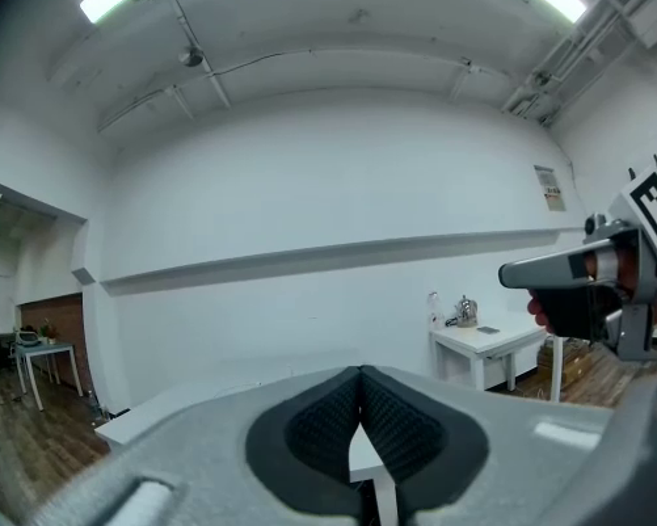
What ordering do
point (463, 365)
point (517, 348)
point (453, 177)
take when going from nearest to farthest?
point (517, 348)
point (463, 365)
point (453, 177)

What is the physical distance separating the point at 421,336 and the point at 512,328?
2.209 ft

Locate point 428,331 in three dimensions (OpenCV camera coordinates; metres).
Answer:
(0.782, 0.544, 1.387)

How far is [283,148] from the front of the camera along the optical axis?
158.5 cm

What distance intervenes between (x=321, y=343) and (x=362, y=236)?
860 millimetres

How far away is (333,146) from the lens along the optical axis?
1.549m

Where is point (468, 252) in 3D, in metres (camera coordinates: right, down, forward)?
(1.206, -0.105, 1.454)

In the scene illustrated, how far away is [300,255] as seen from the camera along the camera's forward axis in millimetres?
1583

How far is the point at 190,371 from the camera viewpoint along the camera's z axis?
152.3 cm

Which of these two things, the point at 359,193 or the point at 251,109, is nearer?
the point at 359,193

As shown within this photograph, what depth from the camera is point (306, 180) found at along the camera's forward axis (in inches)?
59.63

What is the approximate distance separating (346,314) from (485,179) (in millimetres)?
1747

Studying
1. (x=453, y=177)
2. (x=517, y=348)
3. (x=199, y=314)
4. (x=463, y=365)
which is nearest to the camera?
(x=517, y=348)

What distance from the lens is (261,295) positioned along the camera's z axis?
1563mm

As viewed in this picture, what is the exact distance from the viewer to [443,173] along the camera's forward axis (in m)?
1.437

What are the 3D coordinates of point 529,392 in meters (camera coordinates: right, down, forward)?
(1.722, 1.148, 0.991)

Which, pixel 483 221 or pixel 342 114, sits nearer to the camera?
pixel 483 221

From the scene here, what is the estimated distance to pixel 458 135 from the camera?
1.493 meters

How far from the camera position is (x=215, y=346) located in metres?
1.533

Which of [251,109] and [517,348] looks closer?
[517,348]

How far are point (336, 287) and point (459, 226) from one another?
1.105 meters

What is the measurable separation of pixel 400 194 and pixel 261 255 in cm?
115.2

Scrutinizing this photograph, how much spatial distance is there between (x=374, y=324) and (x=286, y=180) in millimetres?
1325
